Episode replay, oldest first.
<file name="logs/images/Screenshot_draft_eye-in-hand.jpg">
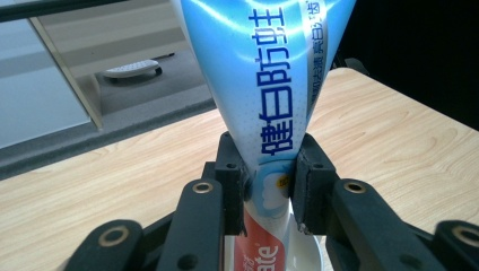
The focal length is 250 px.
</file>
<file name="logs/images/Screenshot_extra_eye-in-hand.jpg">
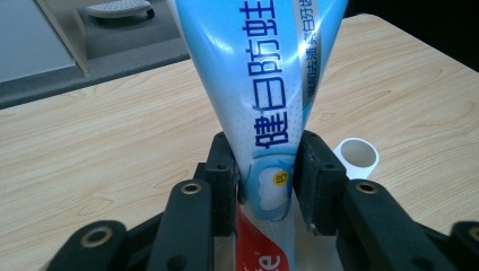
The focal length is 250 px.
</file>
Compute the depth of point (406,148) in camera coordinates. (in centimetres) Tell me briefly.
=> Point (406,148) appears at a camera distance of 25.9 cm.
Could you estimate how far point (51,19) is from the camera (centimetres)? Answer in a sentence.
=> Relative to the camera, point (51,19) sits at a depth of 111.9 cm.
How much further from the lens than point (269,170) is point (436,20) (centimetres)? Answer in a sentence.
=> How much farther point (436,20) is than point (269,170) from the camera: 101.6 cm.
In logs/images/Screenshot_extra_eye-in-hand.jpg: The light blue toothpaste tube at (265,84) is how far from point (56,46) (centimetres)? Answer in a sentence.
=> The light blue toothpaste tube at (265,84) lies at a distance from point (56,46) of about 151.3 cm.
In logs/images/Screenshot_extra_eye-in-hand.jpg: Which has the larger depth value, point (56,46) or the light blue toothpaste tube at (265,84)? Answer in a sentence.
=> Of point (56,46) and the light blue toothpaste tube at (265,84), the one with the larger depth is point (56,46).
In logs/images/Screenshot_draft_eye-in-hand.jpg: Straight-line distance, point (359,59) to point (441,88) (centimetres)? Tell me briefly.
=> distance from point (359,59) to point (441,88) is roughly 52.2 cm
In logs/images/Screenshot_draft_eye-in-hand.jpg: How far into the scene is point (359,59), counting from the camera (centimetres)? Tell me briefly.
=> Point (359,59) sits 156.3 cm from the camera.
